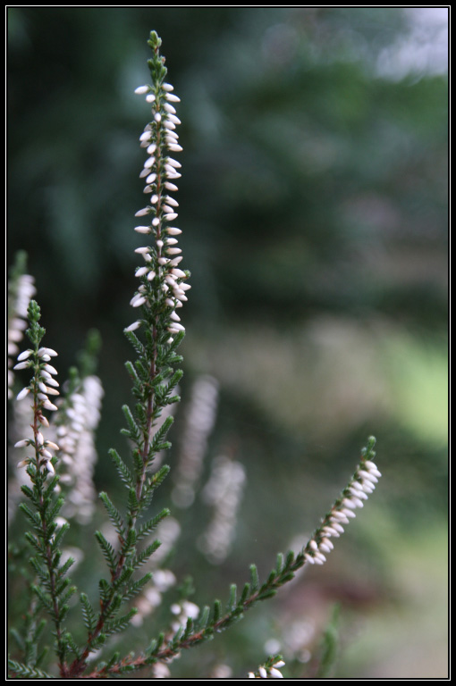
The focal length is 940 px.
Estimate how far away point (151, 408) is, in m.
0.215
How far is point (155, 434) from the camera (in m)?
0.220
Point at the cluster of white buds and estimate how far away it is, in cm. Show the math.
Pixel: (161, 213)
Opposite edges: (159, 82), (170, 341)
Size in the image = √((170 - 159)² + (341 - 82)²) = 259 px
True size ≈ 5.8 cm
Depth = focal length · true size / size in the image = 940 · 5.8 / 259 = 21.1 cm
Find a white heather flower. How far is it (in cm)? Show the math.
Pixel: (80, 447)
Opposite edges: (78, 521), (87, 376)
Size in the image = √((87 - 78)² + (521 - 376)²) = 145 px
True size ≈ 4.2 cm
Depth = focal length · true size / size in the image = 940 · 4.2 / 145 = 27.2 cm
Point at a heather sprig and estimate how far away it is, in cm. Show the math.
Pixel: (139, 460)
Opposite edges: (135, 670), (153, 31)
Size in the image = √((153 - 135)² + (670 - 31)²) = 639 px
True size ≈ 14.9 cm
Depth = focal length · true size / size in the image = 940 · 14.9 / 639 = 21.9 cm
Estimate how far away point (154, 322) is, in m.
0.213
